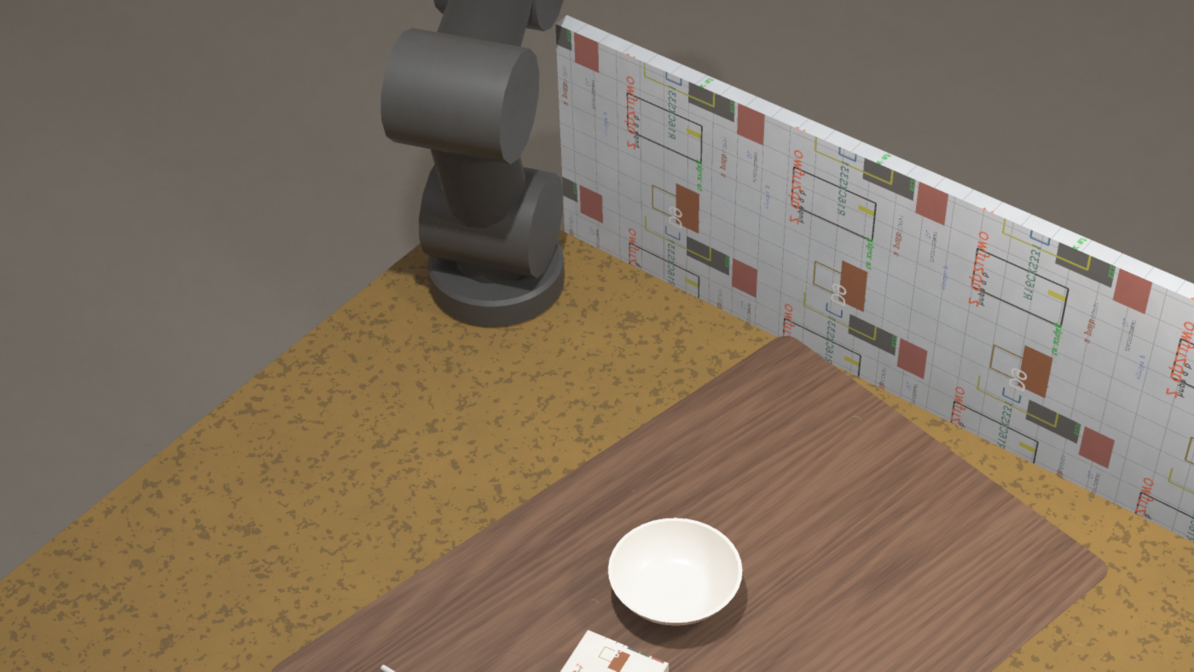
pixel column 1160, row 315 camera distance - 1.79 meters
the bowl at column 675, row 570 camera distance - 1.71 meters
pixel column 403, row 245 camera depth - 3.26 meters
pixel column 809, row 504 camera range - 1.76 meters
line length the bowl at column 675, row 570 to pixel column 403, row 245 - 1.65 meters
pixel column 425, row 229 distance to camera - 1.90 meters
